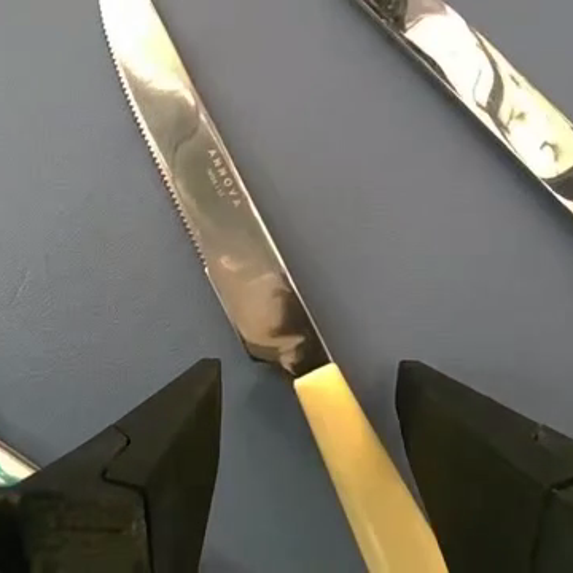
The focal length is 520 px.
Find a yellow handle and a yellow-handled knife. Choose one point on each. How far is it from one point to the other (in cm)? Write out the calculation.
Yellow handle: pixel (395, 538), depth ~ 9.0 cm
Yellow-handled knife: pixel (430, 31), depth ~ 11.0 cm
Difference in the image plane ~ 10.0 cm
Depth difference = 11.0 - 9.0 = 2.0 cm
Distance = sqrt(difference in the image plane**2 + depth difference**2) = sqrt(10.0**2 + 2.0**2) = 10.2 cm
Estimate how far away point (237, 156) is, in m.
0.113
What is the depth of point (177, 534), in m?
0.072
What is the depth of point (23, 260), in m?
0.115
